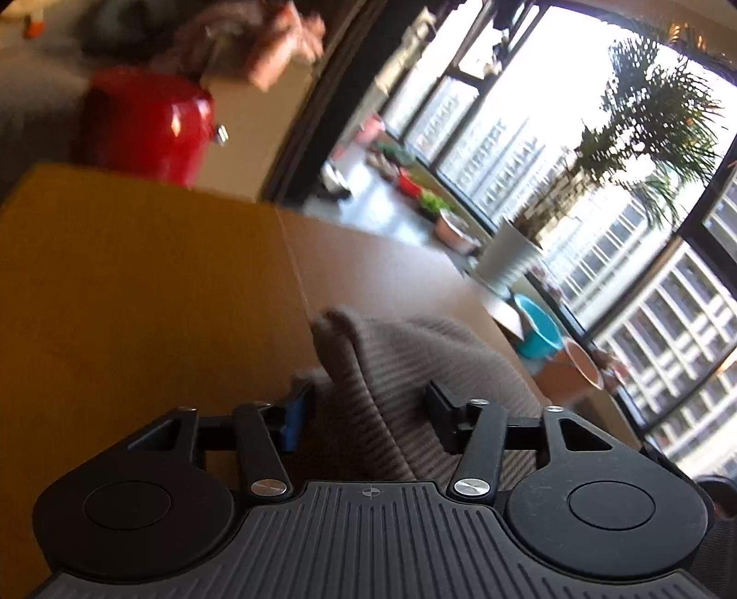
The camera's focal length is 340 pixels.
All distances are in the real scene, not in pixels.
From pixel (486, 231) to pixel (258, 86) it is 2.087 meters.
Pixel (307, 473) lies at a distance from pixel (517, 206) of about 2.543 meters.
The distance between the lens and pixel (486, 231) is 2.364 meters.
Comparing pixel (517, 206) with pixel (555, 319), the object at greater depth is pixel (517, 206).
